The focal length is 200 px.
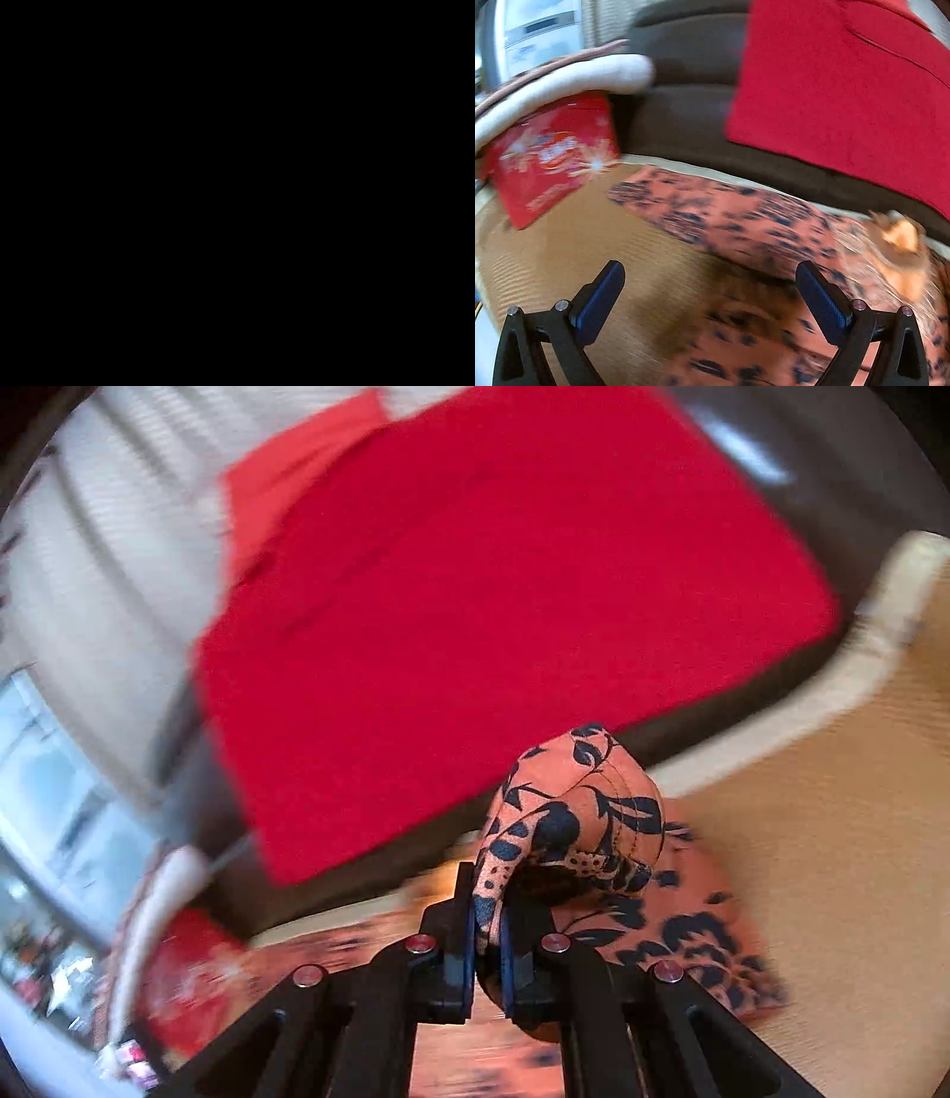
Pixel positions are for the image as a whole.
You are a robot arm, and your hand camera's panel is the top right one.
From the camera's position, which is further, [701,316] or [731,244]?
[731,244]

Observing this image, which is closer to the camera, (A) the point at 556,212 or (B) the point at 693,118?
(A) the point at 556,212

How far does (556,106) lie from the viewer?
0.27 metres

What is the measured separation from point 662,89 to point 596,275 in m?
0.43

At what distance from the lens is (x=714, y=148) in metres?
0.41

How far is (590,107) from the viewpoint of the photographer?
33.4 cm

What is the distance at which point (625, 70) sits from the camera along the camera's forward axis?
324 millimetres

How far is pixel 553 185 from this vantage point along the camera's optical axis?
30.5 centimetres

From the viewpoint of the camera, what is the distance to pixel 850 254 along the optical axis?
9.11 inches

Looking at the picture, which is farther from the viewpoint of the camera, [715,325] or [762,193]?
[762,193]

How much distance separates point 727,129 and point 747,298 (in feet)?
1.03

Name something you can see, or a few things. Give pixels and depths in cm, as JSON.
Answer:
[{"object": "small garment", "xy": [743, 221], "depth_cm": 25.2}, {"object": "woven straw mat", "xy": [556, 264], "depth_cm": 20.3}, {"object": "red printed packet", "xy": [552, 155], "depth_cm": 29.1}]

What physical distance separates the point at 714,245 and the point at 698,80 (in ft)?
1.28

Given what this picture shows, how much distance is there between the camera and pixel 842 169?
0.32 meters

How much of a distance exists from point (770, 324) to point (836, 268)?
0.12 metres

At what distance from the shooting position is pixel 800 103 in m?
0.33

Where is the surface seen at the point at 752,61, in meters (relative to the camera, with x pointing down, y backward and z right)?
(-0.277, -0.357, 0.085)

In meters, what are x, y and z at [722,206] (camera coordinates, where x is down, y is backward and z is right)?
(0.019, -0.279, 0.014)
